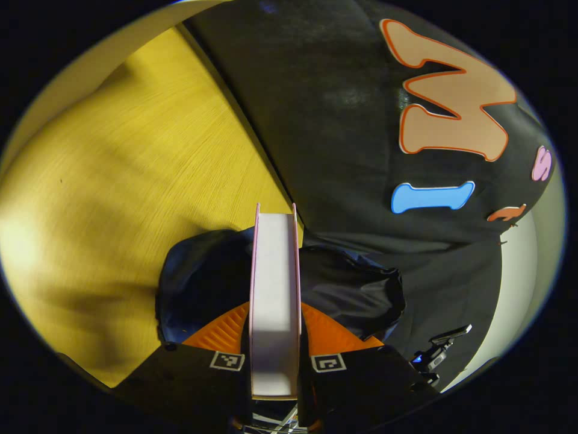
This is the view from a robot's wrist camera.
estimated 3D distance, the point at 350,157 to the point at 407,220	35.0 cm
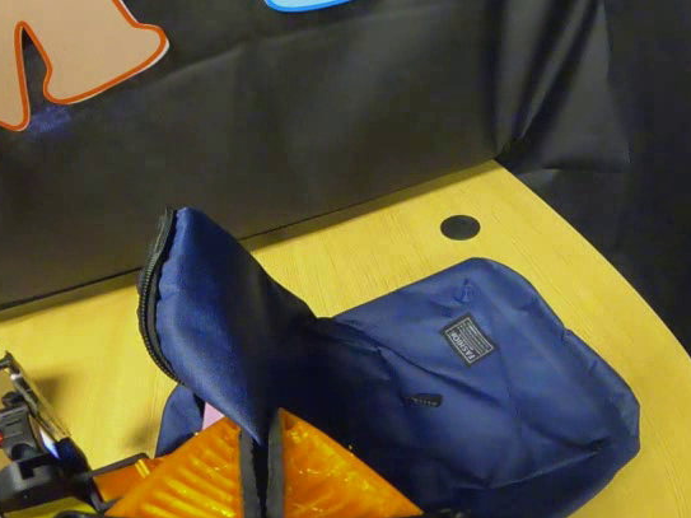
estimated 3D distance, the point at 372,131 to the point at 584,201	37.1 cm
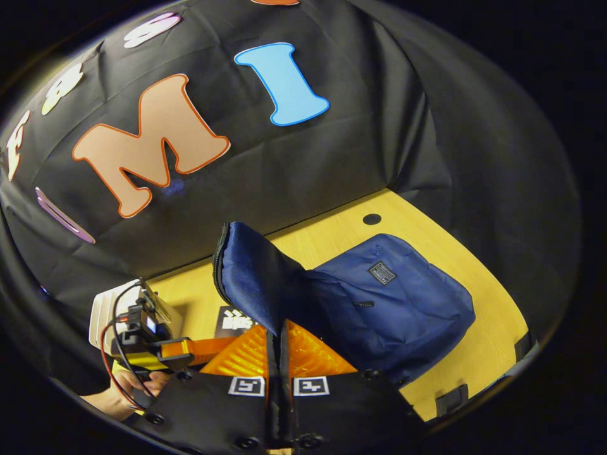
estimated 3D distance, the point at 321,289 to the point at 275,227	26.4 cm
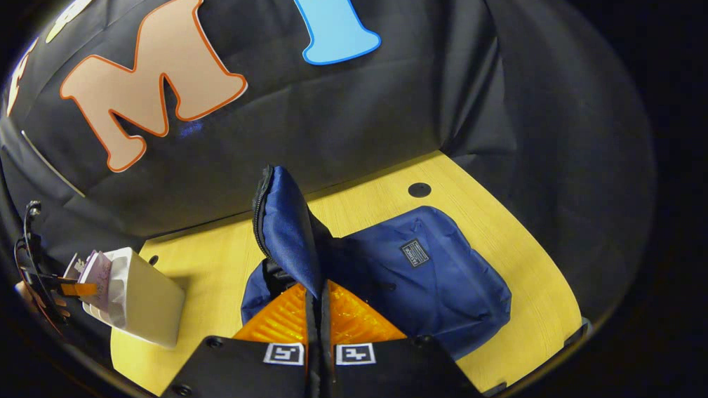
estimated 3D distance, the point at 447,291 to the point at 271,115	41.0 cm
